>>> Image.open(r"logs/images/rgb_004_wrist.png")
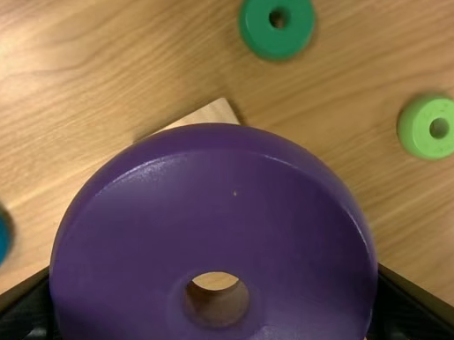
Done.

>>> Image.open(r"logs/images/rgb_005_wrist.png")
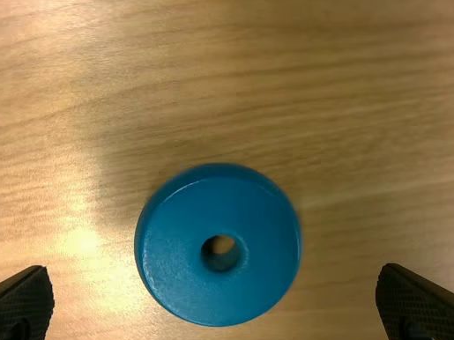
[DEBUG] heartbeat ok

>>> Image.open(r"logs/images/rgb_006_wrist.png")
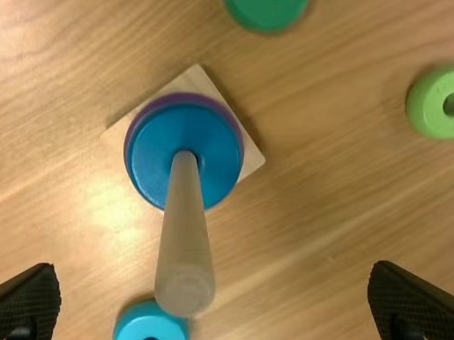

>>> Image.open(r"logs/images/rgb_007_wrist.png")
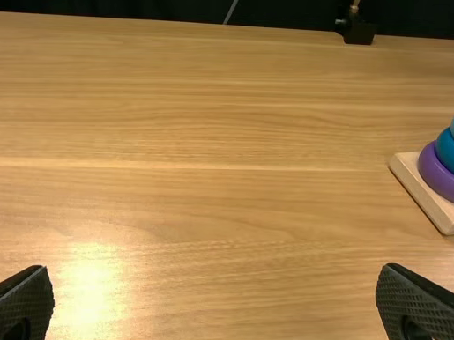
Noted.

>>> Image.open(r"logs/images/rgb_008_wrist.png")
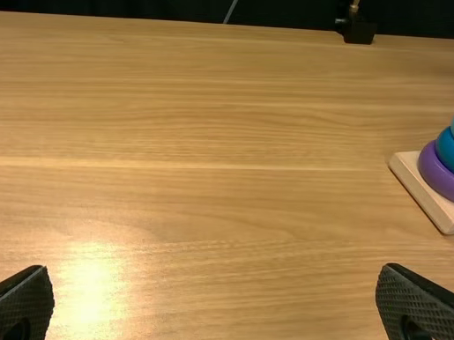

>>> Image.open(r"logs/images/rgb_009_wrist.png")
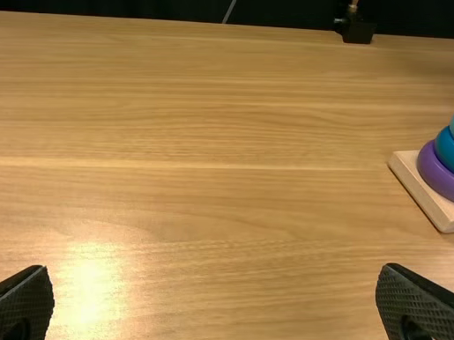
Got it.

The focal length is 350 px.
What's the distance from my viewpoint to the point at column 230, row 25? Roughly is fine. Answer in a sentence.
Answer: The point at column 230, row 25 sits about 571 mm away.
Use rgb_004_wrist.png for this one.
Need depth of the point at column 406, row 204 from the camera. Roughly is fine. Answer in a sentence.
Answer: The camera is 315 mm from the point at column 406, row 204.
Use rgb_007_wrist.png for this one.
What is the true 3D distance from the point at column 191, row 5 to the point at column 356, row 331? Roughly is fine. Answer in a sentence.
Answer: My estimate is 532 mm.
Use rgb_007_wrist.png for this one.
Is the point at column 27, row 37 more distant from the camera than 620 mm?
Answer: no
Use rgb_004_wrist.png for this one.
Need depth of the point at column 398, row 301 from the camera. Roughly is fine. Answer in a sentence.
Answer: The point at column 398, row 301 sits about 73 mm away.
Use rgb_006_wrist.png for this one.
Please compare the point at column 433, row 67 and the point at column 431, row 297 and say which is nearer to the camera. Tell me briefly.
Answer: Closer: the point at column 431, row 297
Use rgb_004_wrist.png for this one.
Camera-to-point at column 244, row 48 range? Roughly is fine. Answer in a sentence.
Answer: The depth is 275 mm.
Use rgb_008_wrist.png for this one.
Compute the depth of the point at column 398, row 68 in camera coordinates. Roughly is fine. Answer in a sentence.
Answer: That's 513 mm.
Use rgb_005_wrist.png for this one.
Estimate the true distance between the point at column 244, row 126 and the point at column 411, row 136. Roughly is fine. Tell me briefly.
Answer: Roughly 73 mm in a straight line.
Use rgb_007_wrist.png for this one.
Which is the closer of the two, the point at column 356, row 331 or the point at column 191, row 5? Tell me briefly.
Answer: Going with the point at column 356, row 331.
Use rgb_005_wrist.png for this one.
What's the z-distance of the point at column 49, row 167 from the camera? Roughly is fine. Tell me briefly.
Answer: 139 mm.
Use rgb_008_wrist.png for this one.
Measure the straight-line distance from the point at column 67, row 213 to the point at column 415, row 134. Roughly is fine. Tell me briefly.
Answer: approx 363 mm
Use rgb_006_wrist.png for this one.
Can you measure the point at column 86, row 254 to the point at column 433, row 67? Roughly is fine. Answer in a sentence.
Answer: My estimate is 304 mm.
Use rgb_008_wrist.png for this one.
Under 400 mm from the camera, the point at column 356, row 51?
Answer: no
